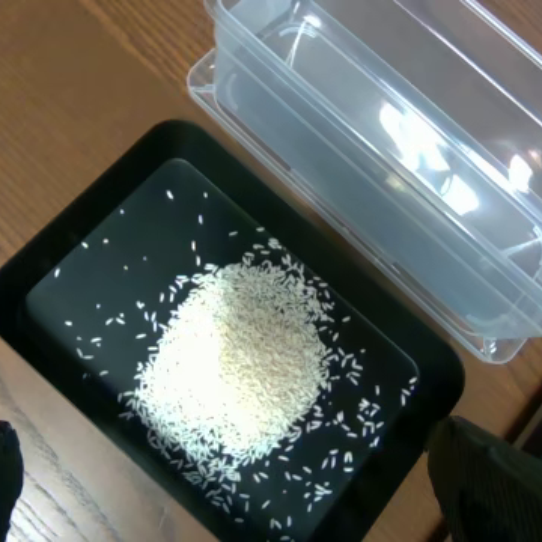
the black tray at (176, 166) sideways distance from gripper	3.5 centimeters to the left.
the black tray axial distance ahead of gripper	29.4 centimeters.
